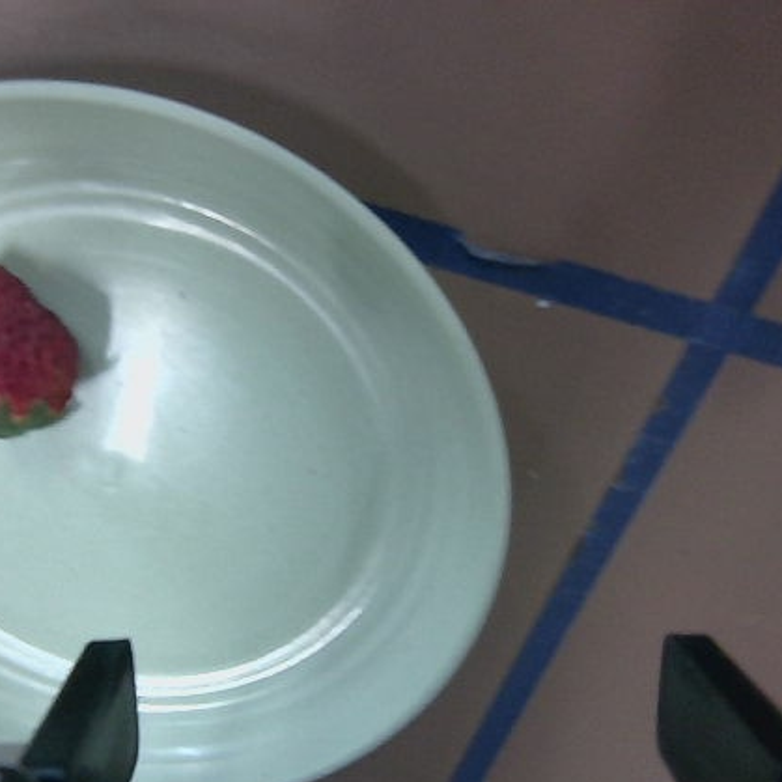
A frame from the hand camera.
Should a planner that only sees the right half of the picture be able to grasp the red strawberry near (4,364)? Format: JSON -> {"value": "no"}
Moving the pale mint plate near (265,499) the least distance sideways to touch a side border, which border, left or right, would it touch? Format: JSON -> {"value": "left"}
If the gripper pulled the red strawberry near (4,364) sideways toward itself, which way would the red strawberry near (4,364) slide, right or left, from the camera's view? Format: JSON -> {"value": "right"}
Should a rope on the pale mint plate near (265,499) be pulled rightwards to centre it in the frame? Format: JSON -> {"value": "yes"}
